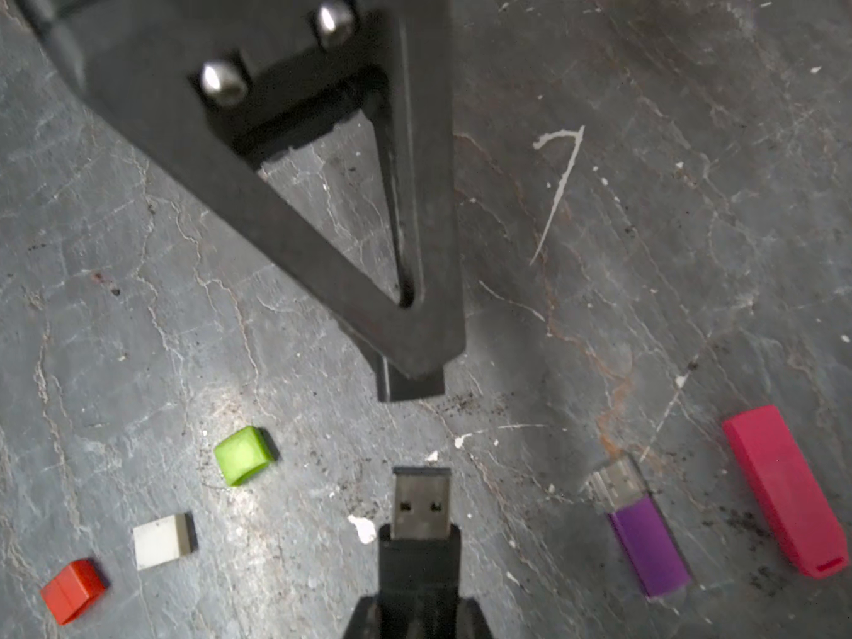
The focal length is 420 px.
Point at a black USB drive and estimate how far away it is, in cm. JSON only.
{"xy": [420, 566], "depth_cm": 9.0}
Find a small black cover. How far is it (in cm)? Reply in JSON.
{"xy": [408, 386], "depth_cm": 10.6}
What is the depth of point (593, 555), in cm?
16.6
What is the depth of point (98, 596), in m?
0.17
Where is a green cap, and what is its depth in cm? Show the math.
Location: (242, 454)
Edge pixels: (220, 469), (265, 442)
Apparent size = √((265 - 220)² + (469 - 442)²) = 52 px
Physical size ≈ 2.1 cm
Distance from the camera = focal length × physical size / apparent size = 420 × 2.1 / 52 = 17.0 cm
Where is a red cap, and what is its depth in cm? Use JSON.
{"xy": [73, 589], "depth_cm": 16.8}
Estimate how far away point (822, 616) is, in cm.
15.8
